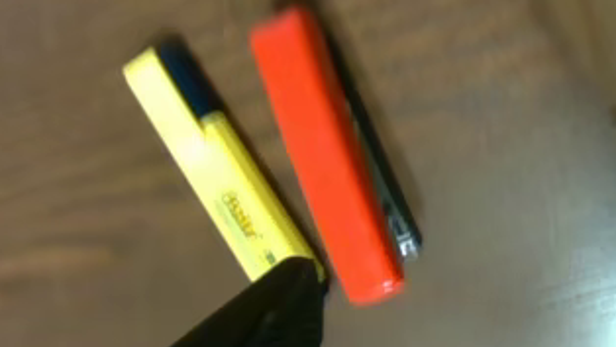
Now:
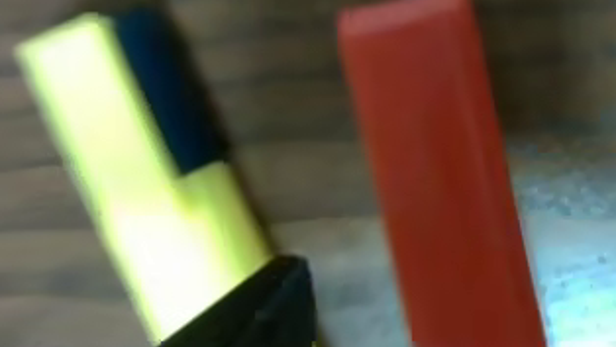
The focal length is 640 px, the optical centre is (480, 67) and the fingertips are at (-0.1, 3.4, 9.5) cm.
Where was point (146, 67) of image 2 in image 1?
[176, 72]
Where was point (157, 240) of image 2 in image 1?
[194, 155]
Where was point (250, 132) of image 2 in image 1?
[233, 100]
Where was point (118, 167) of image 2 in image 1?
[170, 125]
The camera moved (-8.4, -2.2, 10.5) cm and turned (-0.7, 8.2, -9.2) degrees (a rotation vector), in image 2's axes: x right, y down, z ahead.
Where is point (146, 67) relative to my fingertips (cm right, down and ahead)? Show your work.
Match in image 1: (176, 72)
Lens distortion: small
With the camera's turn undone = (176, 72) rotated by (0.7, -8.2, 9.2) degrees = (59, 4)
Parallax in x = 59 - 146 = -87 px
Pixels from centre = 59 - 480 = -421 px
Depth = (focal length * move right - pixels from centre * move ahead) / parallax = (640 * (-8.4) - (-421) * 10.5) / (-87) = (-5376 - (-4420.5)) / (-87) = -955.5 / (-87) = 11.0 cm
Right of the camera = (x - centre x) * depth / focal length = (146 - 480) * 11.0 / 640 = -5.7 cm
Down from the camera = (y - centre y) * depth / focal length = (67 - 67) * 11.0 / 640 = 0.0 cm
From the fingertips = (right, down, depth) - fingertips = (-5.7, 0.0, 11.0) - (-0.1, 3.4, 9.5) = (-5.6, -3.4, 1.5) cm
Between the fingers? no
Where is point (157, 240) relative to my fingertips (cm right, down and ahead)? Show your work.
Match in image 1: (194, 155)
Lens distortion: small
With the camera's turn undone = (194, 155) rotated by (0.7, -8.2, 9.2) degrees = (66, 96)
Parallax in y = 96 - 240 = -144 px
Pixels from centre = 96 - 67 = 29 px
Depth = (focal length * move down - pixels from centre * move ahead) / parallax = (640 * (-2.2) - 29 * 10.5) / (-144) = (-1408 - 304.5) / (-144) = -1712.5 / (-144) = 11.9 cm
Right of the camera = (x - centre x) * depth / focal length = (157 - 480) * 11.9 / 640 = -6.0 cm
Down from the camera = (y - centre y) * depth / focal length = (240 - 67) * 11.9 / 640 = 3.2 cm
From the fingertips = (right, down, depth) - fingertips = (-6.0, 3.2, 11.9) - (-0.1, 3.4, 9.5) = (-5.9, -0.2, 2.4) cm
Between the fingers? no
